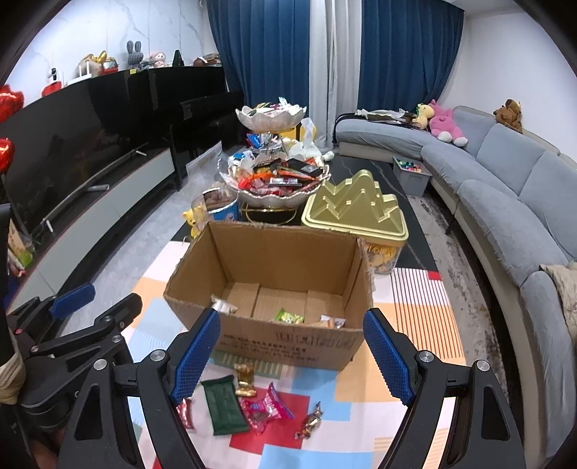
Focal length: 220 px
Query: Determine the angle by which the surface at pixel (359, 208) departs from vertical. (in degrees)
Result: 21°
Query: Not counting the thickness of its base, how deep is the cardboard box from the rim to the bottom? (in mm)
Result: 137 millimetres
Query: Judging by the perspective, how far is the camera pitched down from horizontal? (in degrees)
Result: 38°
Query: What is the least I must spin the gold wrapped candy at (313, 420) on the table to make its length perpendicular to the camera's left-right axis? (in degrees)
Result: 39°
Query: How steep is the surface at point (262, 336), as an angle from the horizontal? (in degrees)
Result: 88°
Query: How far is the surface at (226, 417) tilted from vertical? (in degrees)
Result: 86°
